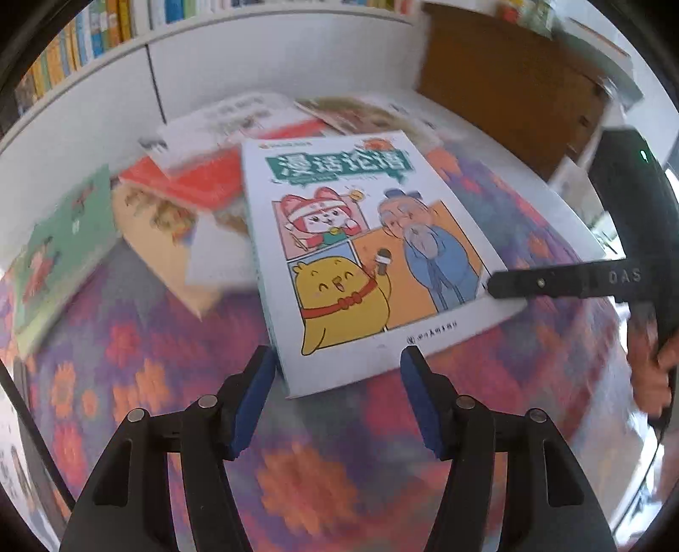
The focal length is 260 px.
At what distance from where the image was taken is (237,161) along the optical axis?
0.201 metres

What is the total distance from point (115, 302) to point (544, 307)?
13.11 inches

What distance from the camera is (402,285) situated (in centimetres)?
14.9

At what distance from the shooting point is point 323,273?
0.477 feet

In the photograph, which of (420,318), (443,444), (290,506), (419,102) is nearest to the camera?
(443,444)

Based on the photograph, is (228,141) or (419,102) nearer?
(228,141)

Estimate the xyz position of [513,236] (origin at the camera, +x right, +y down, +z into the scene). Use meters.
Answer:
(0.162, -0.043, 0.199)

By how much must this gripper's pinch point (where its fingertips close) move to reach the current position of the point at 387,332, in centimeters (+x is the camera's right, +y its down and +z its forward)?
(2.7, -0.9, 0.5)

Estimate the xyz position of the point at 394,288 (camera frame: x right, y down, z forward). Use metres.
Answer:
(0.032, 0.003, 0.148)

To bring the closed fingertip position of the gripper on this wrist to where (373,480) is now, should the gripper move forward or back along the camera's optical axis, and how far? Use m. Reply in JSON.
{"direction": "back", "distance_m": 0.026}

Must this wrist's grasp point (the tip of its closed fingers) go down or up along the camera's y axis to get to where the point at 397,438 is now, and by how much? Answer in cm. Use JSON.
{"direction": "down", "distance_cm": 4.6}

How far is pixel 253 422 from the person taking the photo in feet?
0.250

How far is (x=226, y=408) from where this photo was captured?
68 millimetres

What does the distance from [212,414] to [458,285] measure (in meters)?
0.150

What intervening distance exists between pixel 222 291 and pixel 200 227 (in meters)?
0.057

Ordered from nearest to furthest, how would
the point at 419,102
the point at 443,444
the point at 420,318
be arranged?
the point at 443,444 < the point at 420,318 < the point at 419,102

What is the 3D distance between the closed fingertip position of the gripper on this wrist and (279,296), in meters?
0.041

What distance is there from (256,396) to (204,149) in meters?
0.244

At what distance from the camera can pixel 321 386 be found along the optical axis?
0.117 metres

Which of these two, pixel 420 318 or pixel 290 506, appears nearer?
pixel 290 506

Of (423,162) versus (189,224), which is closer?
(189,224)

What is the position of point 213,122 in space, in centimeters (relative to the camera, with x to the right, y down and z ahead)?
(-15.5, -20.1, 25.4)

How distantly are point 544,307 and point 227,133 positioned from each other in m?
0.348

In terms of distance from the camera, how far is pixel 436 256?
16.2cm

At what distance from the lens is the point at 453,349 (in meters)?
0.143

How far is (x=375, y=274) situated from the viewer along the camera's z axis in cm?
15.1

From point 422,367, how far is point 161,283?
6.70 inches
